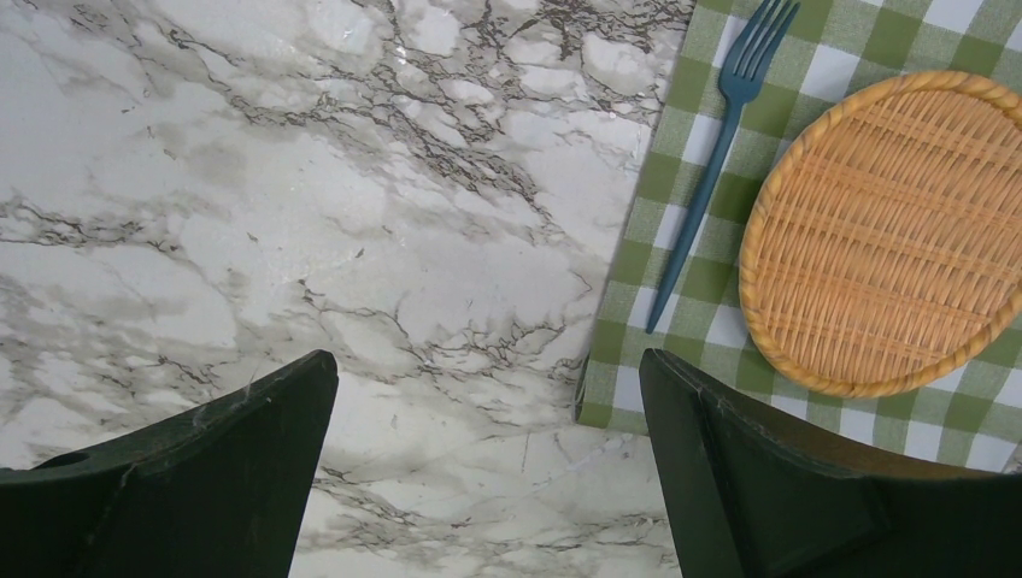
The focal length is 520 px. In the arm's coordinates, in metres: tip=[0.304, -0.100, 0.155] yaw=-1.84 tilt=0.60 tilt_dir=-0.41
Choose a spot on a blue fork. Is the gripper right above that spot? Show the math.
Blue fork: pixel (712, 169)
Where the gripper would land: (475, 257)
Offset right in the picture ≈ 0.124 m
Offset up in the picture ≈ 0.048 m
Picture right, in the arm's axes = (cos(yaw), sin(yaw)) = (cos(-1.84), sin(-1.84)) = (-0.266, -0.964)
Picture up, in the arm's axes = (-sin(yaw), cos(yaw)) = (0.964, -0.266)
Move = offset right × picture right + offset up × picture up = 0.124 × (-0.266, -0.964) + 0.048 × (0.964, -0.266) = (0.013, -0.132) m
New position = tip + move = (0.304, -0.100) + (0.013, -0.132) = (0.317, -0.232) m
Length of the move = √(0.013² + (-0.132)²) = 0.133 m
Lined up (within 0.02 m)? 0.133 ≥ 0.02, so no
